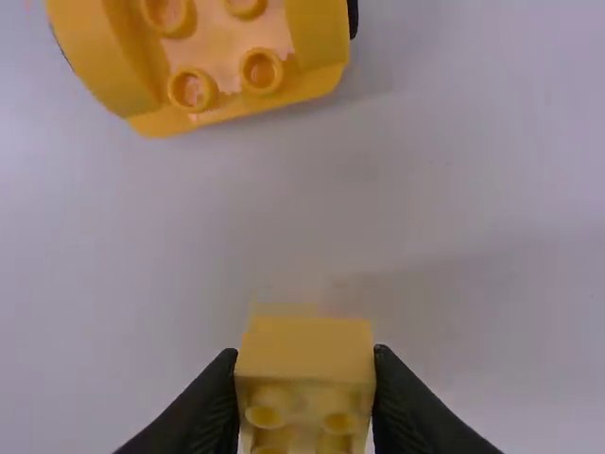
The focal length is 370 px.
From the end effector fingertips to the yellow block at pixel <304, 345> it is 10mm.
